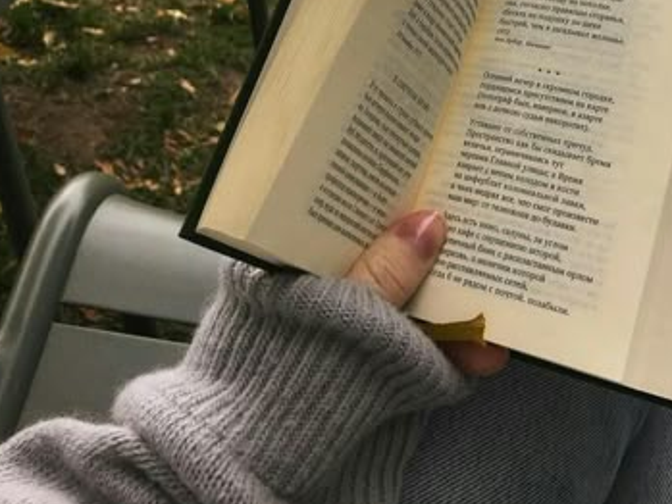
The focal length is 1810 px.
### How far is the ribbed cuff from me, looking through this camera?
About 63.7 cm

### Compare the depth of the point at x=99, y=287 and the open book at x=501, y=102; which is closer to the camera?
The open book at x=501, y=102

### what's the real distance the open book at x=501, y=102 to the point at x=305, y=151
About 10.2 cm

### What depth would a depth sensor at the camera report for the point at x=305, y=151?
About 64.3 cm

